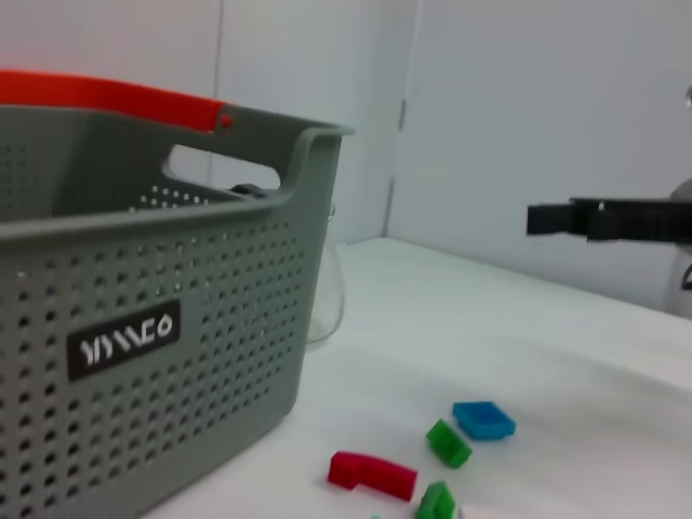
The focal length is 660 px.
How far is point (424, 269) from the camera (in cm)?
86.3
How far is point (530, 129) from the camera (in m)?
0.883
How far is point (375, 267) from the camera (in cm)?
83.7
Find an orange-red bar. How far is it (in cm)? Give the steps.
Location: (108, 97)
Edges: (113, 112), (117, 80)
Size in pixels = √((117 - 113)² + (112 - 80)²) = 32 px
Physical size ≈ 2.4 cm
Depth = focal length · physical size / size in pixels = 660 · 2.4 / 32 = 49.5 cm
